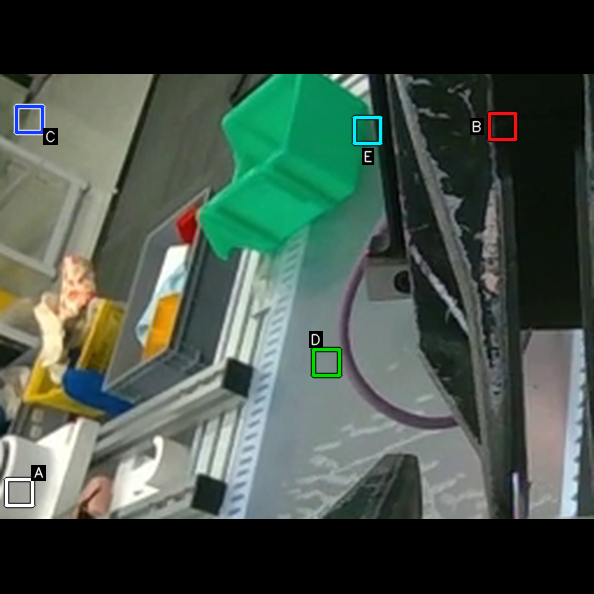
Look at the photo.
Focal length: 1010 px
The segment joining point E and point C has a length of 180.5 inches.
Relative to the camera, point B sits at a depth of 7.9 inches.
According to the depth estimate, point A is 40.5 inches from the camera.
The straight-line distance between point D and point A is 15.4 inches.
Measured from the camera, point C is 207.6 inches away.
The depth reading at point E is 36.8 inches.
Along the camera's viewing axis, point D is 31.2 inches out.
